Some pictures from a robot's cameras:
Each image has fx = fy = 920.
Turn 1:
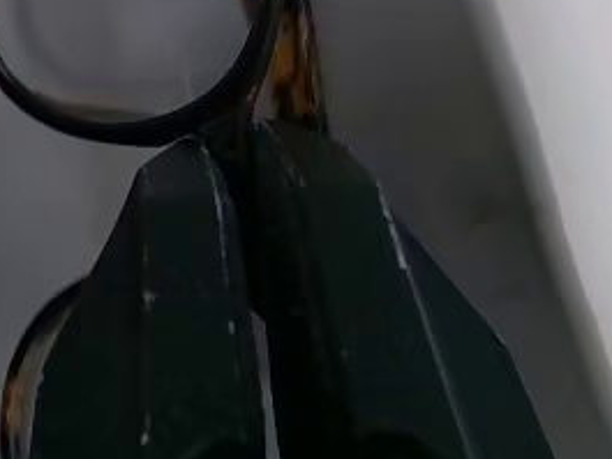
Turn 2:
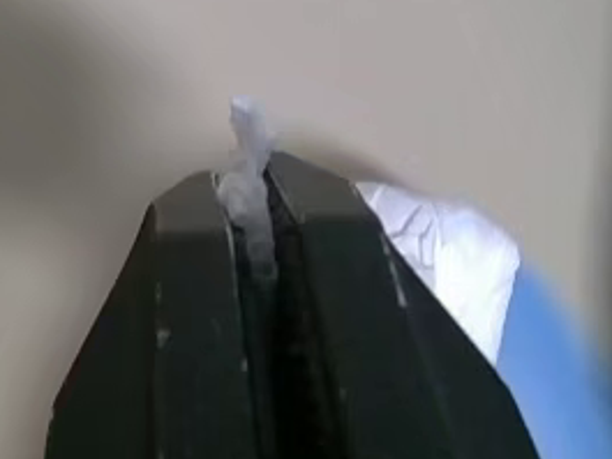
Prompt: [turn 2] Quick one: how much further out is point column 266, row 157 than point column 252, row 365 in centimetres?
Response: 2.2 cm

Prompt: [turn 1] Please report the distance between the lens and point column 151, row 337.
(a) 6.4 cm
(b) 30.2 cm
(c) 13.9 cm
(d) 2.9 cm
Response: (a) 6.4 cm

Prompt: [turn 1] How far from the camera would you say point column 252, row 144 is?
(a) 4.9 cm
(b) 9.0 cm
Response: (b) 9.0 cm

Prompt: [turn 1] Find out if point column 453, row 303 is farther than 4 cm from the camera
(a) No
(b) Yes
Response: (b) Yes

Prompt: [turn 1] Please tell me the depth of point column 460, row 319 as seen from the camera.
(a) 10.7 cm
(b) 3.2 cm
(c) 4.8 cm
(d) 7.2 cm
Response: (d) 7.2 cm

